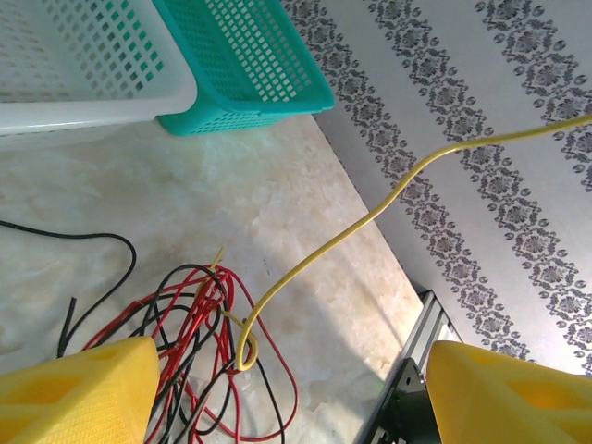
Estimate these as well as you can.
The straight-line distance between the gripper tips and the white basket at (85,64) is thirty-six centimetres.
